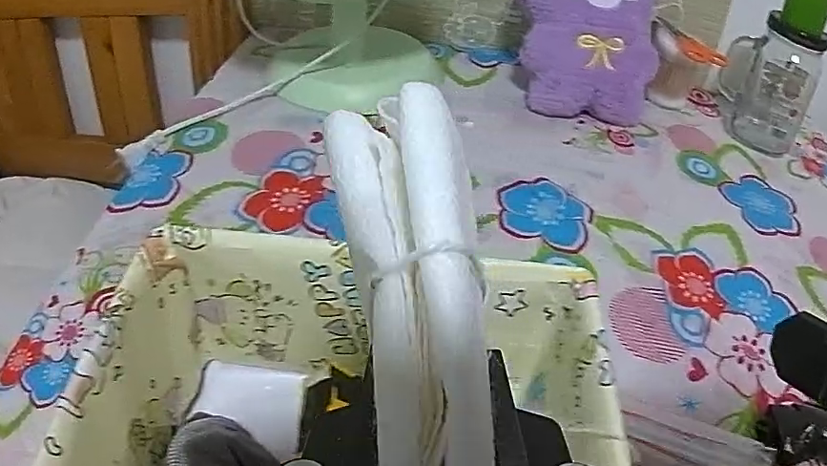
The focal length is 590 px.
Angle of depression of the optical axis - 41°
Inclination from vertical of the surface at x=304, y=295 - 6°
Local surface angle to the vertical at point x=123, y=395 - 8°
